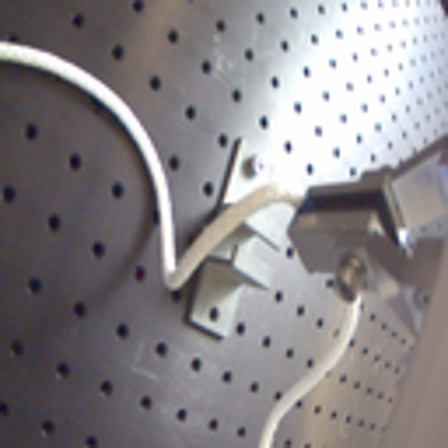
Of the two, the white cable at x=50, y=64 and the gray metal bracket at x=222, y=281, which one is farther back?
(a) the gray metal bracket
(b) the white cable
(a) the gray metal bracket
